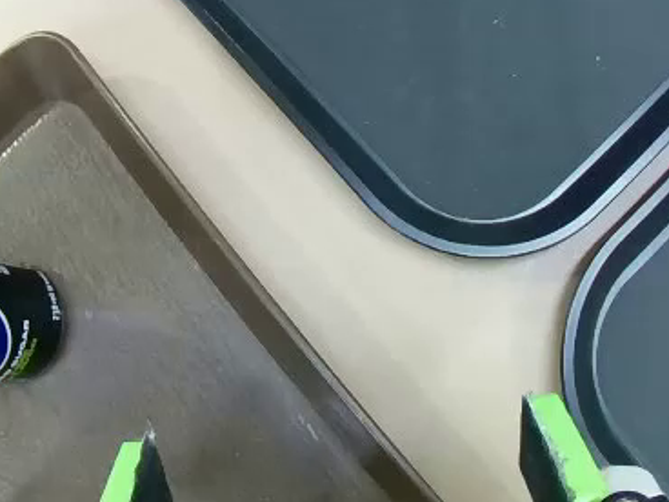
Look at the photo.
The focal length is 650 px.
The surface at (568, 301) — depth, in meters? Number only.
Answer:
0.24
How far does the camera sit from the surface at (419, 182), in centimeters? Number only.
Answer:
24
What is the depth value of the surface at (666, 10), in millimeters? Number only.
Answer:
240
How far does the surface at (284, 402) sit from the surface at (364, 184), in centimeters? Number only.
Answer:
9
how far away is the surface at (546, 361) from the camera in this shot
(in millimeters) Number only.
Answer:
235
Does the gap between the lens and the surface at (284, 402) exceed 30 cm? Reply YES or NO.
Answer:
NO
